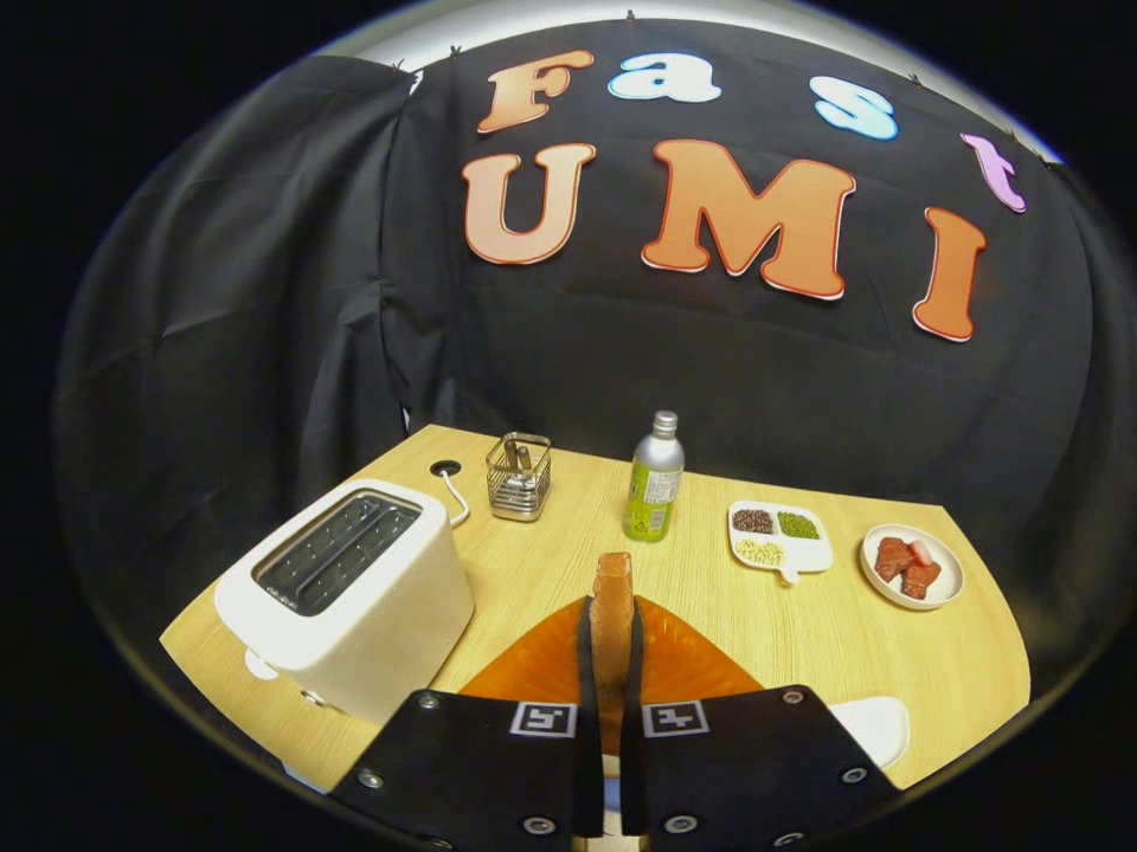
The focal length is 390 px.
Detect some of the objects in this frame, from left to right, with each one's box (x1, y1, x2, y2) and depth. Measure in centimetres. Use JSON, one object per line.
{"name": "white toaster", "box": [214, 479, 474, 724], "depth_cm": 18.4}
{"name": "orange letter", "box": [462, 143, 596, 264], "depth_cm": 68.2}
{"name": "metal wire basket", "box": [486, 432, 551, 521], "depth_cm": 46.3}
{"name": "green bottle", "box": [624, 411, 685, 542], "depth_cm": 44.1}
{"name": "orange letter", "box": [642, 140, 855, 301], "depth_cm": 47.1}
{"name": "white divided plate", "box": [726, 501, 834, 583], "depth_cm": 46.2}
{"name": "red meat piece", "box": [874, 536, 914, 581], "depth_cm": 43.8}
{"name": "red meat piece", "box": [901, 561, 940, 600], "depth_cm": 39.2}

